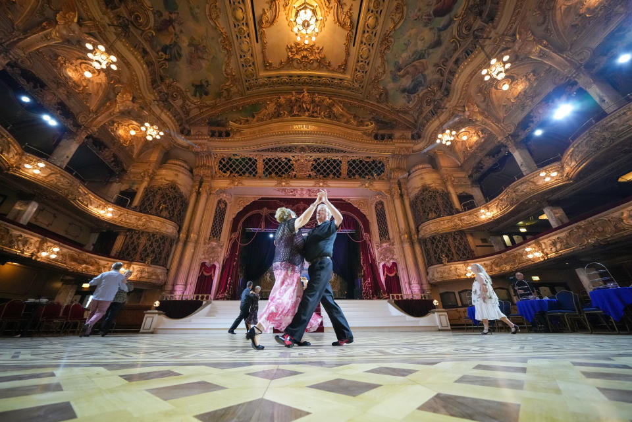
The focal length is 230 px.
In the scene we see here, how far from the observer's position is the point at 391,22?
957 centimetres

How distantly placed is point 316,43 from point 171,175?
8.86 metres

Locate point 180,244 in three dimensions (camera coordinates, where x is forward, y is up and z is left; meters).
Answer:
(8.93, -1.28, 5.23)

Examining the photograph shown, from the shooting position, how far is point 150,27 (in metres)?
8.75

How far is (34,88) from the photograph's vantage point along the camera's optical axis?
24.0 feet

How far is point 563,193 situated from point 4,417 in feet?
35.8

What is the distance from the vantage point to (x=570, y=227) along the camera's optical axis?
630 centimetres

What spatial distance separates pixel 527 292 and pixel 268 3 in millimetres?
13250

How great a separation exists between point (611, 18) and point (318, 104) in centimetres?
952

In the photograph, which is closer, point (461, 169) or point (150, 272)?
point (150, 272)

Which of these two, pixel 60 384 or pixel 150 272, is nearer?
pixel 60 384

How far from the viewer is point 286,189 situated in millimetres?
10625

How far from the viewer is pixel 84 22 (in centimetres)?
711

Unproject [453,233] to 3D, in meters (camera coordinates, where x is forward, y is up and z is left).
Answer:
(9.02, -0.86, -5.33)

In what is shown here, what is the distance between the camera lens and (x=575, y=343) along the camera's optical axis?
1983mm

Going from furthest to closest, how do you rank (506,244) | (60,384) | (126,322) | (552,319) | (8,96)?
(506,244) → (8,96) → (126,322) → (552,319) → (60,384)

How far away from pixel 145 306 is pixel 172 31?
33.1 ft

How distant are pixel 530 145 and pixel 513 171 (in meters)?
2.14

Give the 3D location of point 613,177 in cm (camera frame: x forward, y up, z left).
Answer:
(709, 104, -908)

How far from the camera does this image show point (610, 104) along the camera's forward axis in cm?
625

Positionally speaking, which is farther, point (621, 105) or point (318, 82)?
point (318, 82)

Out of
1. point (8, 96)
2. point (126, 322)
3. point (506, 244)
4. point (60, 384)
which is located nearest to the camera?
point (60, 384)

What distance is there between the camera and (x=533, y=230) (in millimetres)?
10766
